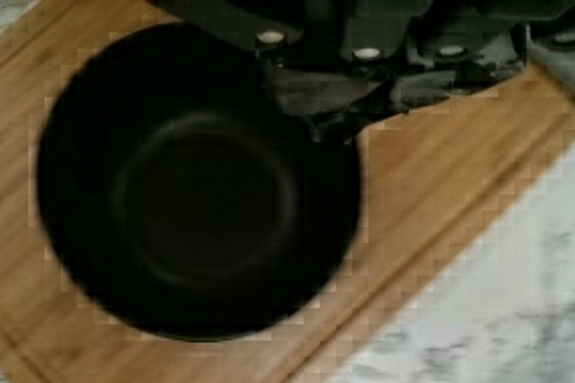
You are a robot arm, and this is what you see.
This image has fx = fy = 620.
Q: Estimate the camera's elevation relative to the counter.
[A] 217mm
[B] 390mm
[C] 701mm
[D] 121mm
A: [B]
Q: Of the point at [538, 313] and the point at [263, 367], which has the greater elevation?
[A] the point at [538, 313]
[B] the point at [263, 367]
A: [B]
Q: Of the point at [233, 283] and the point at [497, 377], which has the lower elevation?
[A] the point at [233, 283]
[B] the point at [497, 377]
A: [B]
